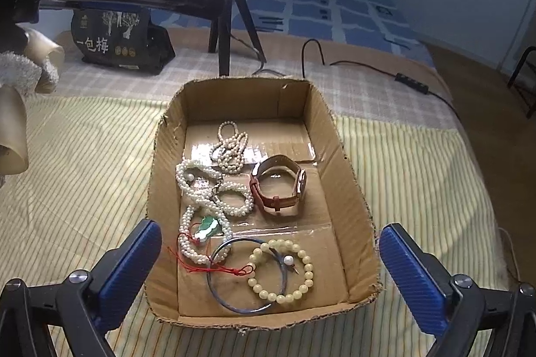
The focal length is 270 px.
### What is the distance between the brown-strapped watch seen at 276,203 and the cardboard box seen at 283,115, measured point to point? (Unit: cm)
14.0 cm

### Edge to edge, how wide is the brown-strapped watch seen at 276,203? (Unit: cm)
5.7 cm

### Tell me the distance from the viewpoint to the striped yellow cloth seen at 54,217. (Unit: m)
0.236 m

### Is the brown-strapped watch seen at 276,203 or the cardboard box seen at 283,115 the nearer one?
the brown-strapped watch

